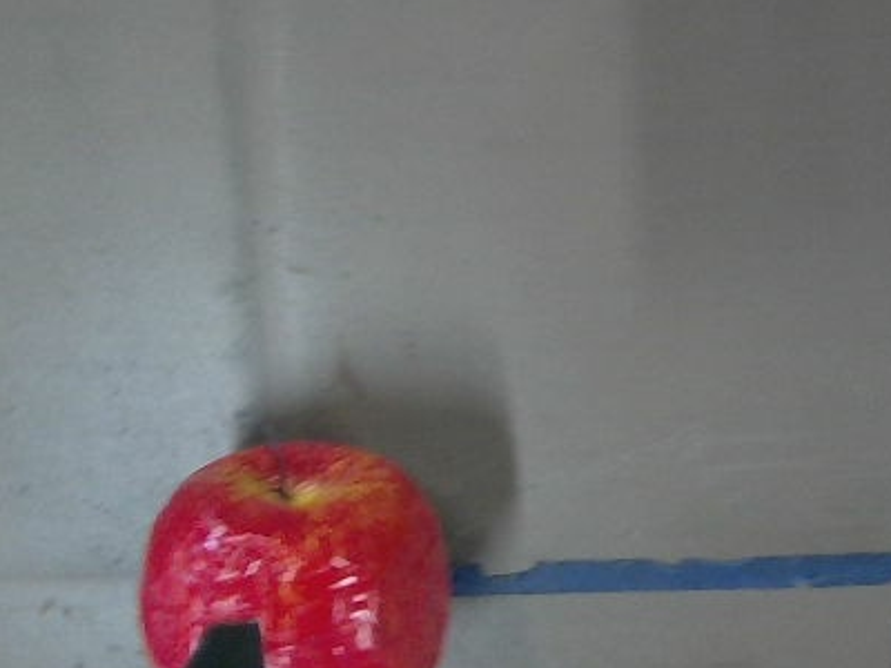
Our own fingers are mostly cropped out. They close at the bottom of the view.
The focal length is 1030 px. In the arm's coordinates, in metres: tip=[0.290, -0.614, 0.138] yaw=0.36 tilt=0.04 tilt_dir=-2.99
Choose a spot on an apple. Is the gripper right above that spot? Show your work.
Apple: pixel (310, 539)
Going straight down, the gripper lands at: (561, 428)
Offset right in the image ≈ -0.059 m
Offset up in the image ≈ -0.010 m
Image right, in the arm's axes = (cos(yaw), sin(yaw)) = (cos(0.36), sin(0.36)) = (0.936, 0.352)
Image up, in the arm's axes = (-sin(yaw), cos(yaw)) = (-0.352, 0.936)
Move = offset right × image right + offset up × image up = -0.059 × (0.936, 0.352) + (-0.010) × (-0.352, 0.936) = (-0.052, -0.030) m
Target = tip + move = (0.290, -0.614) + (-0.052, -0.030) = (0.238, -0.644) m
Distance to move = √((-0.052)² + (-0.030)²) = 0.060 m
Lined up (within 0.02 m)? 0.060 ≥ 0.02, so no
